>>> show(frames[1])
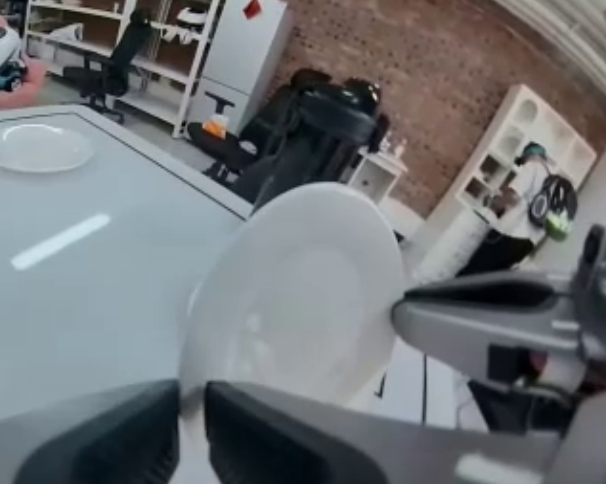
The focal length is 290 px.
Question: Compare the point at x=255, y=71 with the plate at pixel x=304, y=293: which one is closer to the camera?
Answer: The plate at pixel x=304, y=293

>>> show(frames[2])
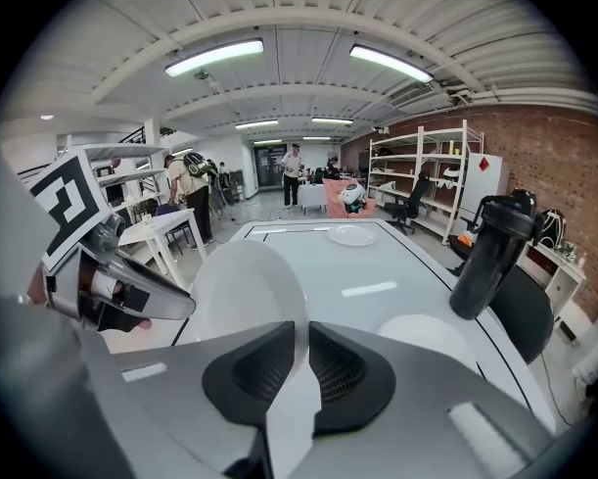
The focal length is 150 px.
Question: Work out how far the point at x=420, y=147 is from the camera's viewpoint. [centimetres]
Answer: 206.9 cm

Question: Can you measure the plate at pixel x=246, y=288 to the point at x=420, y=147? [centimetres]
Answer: 349.7 cm

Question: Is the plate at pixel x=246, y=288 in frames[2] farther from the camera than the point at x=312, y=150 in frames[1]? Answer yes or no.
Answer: No

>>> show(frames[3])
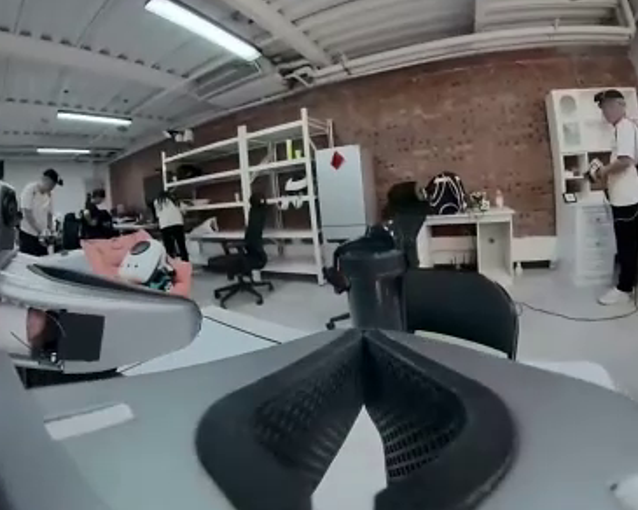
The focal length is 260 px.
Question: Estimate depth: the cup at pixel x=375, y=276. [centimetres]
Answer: 29.2 cm

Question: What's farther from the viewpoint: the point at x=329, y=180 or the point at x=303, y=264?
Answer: The point at x=303, y=264

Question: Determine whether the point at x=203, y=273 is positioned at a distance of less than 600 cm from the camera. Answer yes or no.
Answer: Yes

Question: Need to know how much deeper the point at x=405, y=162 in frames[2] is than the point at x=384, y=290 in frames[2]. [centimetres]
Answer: 285.6 cm

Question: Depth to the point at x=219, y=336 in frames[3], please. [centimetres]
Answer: 53.9 cm

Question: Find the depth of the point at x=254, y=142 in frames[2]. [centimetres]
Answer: 573.9 cm

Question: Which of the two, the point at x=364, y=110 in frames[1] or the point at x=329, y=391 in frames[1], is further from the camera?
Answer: The point at x=364, y=110 in frames[1]

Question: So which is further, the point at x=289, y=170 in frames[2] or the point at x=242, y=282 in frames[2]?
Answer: The point at x=289, y=170 in frames[2]

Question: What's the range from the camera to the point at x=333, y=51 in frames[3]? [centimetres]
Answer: 274.9 cm

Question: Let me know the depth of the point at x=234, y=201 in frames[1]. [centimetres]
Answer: 41.4 cm

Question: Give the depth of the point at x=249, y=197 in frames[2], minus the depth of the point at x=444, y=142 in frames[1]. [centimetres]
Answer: 310.5 cm

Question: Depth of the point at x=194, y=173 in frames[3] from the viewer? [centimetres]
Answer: 417.3 cm

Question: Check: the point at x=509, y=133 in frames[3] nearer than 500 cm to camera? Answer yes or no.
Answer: Yes

